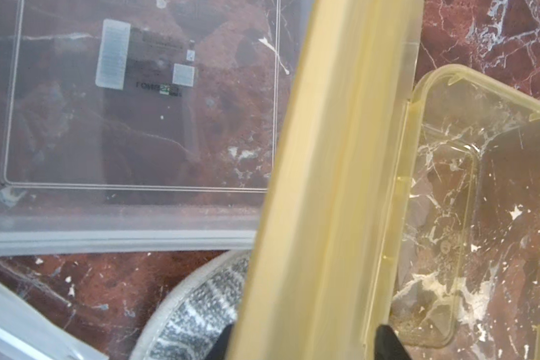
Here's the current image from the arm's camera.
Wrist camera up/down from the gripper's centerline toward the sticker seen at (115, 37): Up
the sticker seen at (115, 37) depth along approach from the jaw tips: 13cm
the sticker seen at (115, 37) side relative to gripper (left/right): Left
